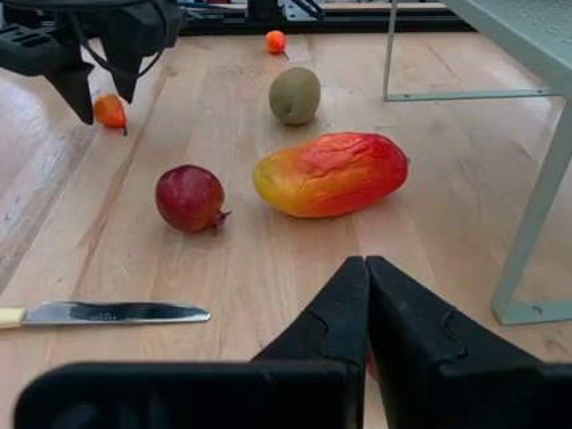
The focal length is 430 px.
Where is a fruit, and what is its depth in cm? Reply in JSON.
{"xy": [326, 177], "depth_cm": 31.4}
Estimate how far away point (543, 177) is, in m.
0.210
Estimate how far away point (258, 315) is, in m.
0.268
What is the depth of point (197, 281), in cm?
28.7
